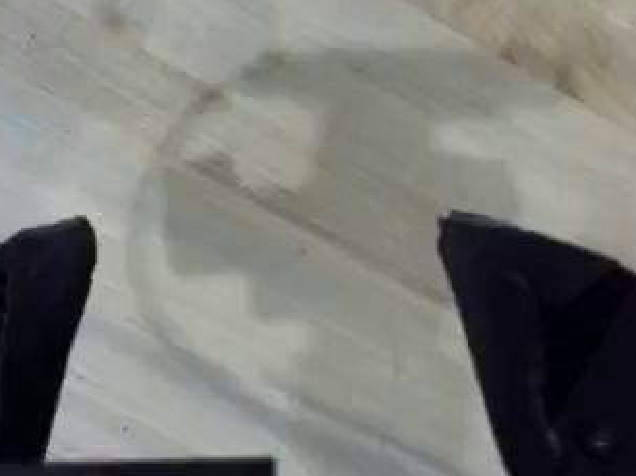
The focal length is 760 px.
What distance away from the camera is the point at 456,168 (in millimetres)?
430

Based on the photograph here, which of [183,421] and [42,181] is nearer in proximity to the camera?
[42,181]

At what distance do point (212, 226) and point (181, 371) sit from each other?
87mm

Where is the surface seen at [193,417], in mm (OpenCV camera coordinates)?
(-73, 104, 446)

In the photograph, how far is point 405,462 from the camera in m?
0.46

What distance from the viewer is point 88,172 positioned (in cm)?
41.2

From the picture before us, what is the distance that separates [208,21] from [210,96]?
0.133ft

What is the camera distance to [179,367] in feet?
1.44

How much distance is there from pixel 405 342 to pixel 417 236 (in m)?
0.06

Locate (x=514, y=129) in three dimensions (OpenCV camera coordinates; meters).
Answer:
(0.109, -0.061, 0.428)

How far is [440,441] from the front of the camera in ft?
1.52

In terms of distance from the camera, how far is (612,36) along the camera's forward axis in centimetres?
42.3

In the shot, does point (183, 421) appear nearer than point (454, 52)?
No

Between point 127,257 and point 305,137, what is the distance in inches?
4.77

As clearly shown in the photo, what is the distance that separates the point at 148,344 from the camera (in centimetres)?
43.5

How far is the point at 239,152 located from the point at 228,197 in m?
0.03

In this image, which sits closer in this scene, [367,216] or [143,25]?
[143,25]

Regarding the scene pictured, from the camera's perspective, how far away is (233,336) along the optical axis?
439 mm

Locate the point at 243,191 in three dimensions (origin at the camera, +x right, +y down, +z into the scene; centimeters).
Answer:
(-4.2, -2.6, 42.2)

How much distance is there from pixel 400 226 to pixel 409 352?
0.245 feet

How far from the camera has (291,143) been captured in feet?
1.37
